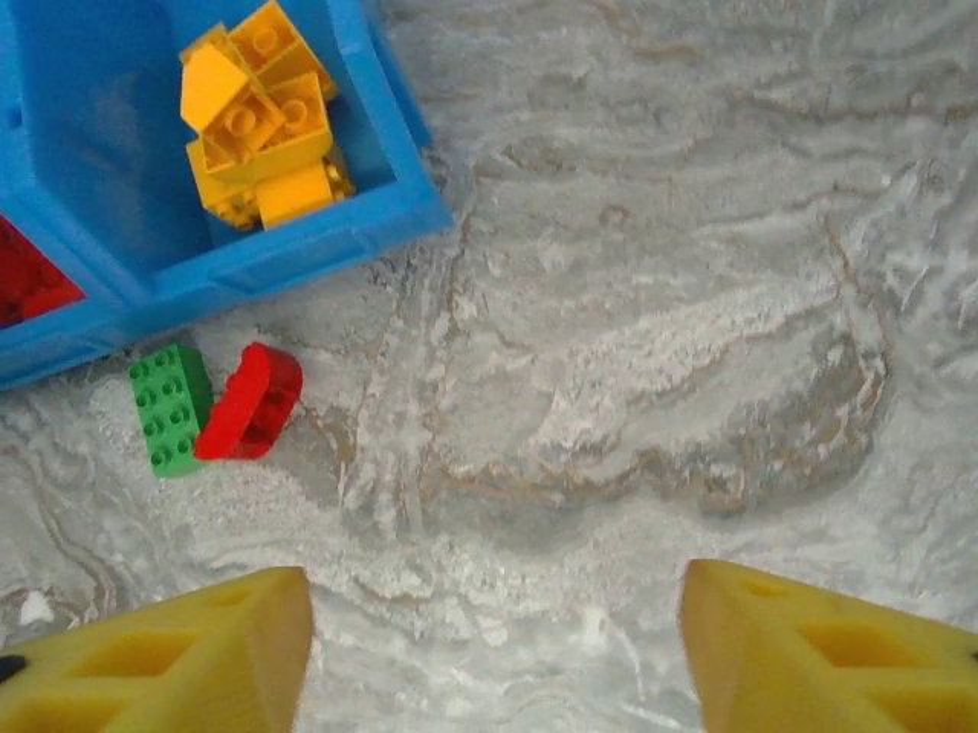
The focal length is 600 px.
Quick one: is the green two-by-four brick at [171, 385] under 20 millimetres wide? Nope.
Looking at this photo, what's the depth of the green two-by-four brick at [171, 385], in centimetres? It's about 30.8 centimetres away.
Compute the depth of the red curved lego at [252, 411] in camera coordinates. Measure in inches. About 11.2 inches from the camera.
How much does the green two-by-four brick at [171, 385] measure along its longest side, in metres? Somewhere around 0.066 metres.
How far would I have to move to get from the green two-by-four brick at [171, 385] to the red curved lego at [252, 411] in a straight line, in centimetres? The distance is about 5.9 centimetres.
